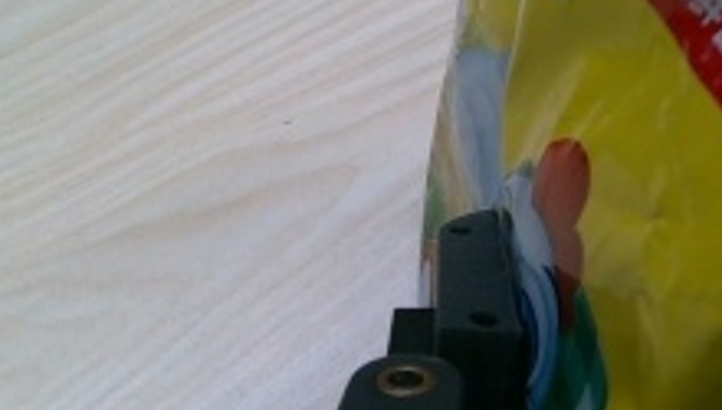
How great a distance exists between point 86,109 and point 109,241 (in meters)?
0.051

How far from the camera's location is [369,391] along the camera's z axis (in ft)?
0.251

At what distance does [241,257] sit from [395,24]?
0.103 meters

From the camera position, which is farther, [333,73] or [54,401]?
[333,73]

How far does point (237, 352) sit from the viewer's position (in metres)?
0.175

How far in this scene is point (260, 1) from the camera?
0.854ft

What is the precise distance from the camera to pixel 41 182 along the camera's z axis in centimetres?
21.3

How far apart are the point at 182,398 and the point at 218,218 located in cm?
5.3

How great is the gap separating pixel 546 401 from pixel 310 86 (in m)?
0.168

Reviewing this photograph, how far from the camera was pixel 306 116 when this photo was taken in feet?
0.735

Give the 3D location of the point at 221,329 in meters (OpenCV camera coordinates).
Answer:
(-0.033, 0.031, 0.180)

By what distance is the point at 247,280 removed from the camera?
188 mm

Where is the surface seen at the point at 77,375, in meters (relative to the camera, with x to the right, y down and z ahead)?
(-0.065, 0.040, 0.174)

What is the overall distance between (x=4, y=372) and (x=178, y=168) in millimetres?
69

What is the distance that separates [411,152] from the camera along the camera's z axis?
21.3cm

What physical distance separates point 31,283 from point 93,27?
0.326 ft

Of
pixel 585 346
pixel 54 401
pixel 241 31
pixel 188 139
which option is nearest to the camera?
pixel 585 346

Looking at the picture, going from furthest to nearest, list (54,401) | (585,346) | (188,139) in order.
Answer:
(188,139) → (54,401) → (585,346)

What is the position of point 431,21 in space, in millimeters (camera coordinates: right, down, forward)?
(25, -63, 251)

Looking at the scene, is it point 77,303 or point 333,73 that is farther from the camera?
point 333,73

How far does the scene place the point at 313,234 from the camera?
0.643ft

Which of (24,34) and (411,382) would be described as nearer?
(411,382)

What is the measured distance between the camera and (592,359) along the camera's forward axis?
0.070 m
